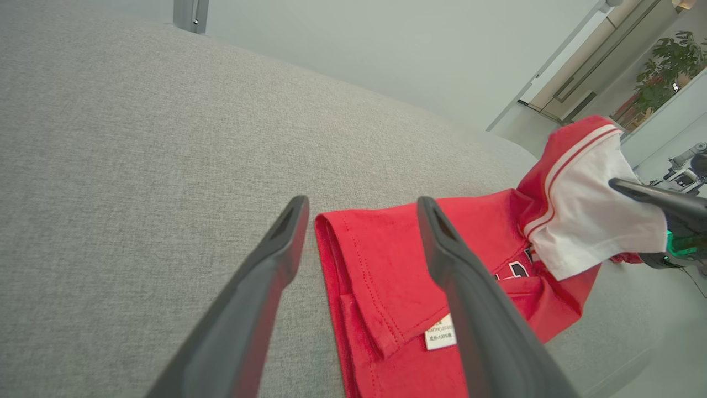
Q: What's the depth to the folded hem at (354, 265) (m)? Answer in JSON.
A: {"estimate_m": 0.179}
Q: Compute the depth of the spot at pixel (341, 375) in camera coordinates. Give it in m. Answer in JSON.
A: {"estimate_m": 0.155}
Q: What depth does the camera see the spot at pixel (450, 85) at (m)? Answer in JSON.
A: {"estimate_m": 0.820}
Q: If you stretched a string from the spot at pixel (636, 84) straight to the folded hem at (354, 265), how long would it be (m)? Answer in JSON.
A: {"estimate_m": 4.709}
